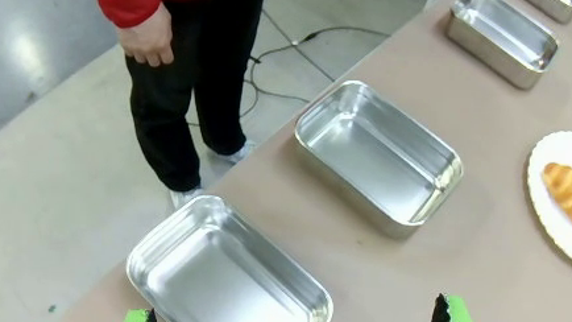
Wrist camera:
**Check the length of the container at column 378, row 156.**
7.5 inches

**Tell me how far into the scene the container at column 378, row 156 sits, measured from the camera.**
23.2 inches

